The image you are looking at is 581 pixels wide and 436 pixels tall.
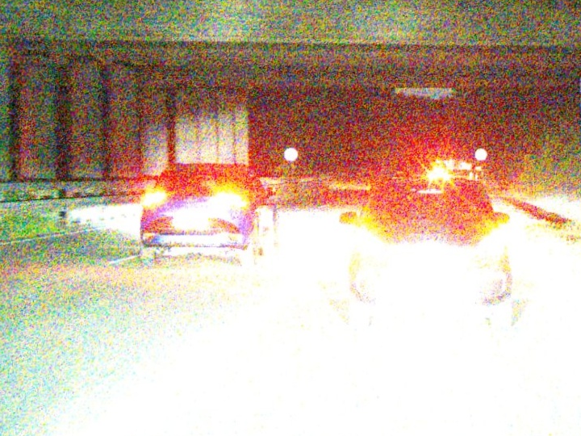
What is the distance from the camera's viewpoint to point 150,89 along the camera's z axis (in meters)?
52.0

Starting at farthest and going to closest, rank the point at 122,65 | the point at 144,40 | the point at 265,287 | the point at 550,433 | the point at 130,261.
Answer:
1. the point at 122,65
2. the point at 144,40
3. the point at 130,261
4. the point at 265,287
5. the point at 550,433

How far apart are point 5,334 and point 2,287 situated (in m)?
5.10

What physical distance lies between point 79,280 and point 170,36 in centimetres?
1722

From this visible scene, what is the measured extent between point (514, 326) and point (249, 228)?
359 inches

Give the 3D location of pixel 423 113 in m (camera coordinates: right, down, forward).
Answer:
(1.19, -0.90, 11.63)

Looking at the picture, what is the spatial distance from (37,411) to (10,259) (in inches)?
557

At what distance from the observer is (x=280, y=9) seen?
34.8 meters

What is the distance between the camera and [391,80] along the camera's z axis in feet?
193

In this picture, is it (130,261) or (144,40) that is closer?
(130,261)

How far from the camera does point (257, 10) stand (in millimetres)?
34658

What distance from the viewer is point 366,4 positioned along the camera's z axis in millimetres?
35248

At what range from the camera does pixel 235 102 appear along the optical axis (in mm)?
72872

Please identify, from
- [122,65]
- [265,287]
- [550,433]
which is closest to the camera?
[550,433]

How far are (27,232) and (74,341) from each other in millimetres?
19033

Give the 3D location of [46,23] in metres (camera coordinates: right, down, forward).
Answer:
(-6.18, -4.72, 33.64)

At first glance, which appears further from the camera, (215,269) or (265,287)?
(215,269)

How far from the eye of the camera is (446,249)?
11651 millimetres

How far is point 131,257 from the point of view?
23165 millimetres

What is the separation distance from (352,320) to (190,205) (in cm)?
679

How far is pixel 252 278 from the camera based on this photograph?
18.7 metres

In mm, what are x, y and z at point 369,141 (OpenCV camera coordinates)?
(705, -655, 11665)
